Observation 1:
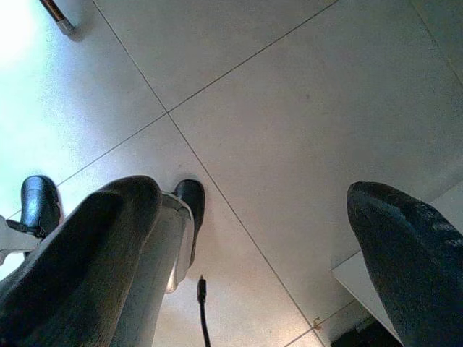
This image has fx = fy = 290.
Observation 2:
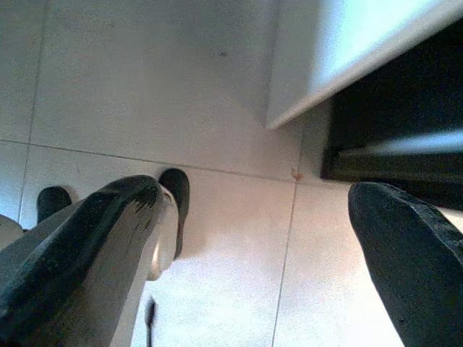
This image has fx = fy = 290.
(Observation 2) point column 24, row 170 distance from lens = 59.3 cm
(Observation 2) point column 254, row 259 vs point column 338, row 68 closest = Point column 338, row 68
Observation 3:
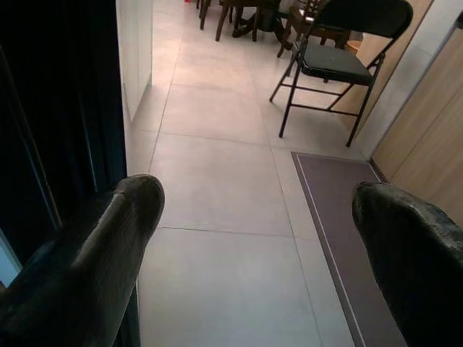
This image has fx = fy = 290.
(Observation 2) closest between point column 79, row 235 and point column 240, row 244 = Point column 79, row 235
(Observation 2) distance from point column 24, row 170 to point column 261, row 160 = 48.5 cm
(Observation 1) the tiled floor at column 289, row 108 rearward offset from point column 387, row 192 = 53.6 cm
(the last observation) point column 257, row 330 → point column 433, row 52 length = 125.6 cm
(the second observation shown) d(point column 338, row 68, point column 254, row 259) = 48.2 cm
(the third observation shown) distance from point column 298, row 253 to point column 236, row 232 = 22.4 cm
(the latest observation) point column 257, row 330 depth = 81.3 cm
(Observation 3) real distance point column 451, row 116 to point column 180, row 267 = 112.5 cm
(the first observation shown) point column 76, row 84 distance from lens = 59.4 cm
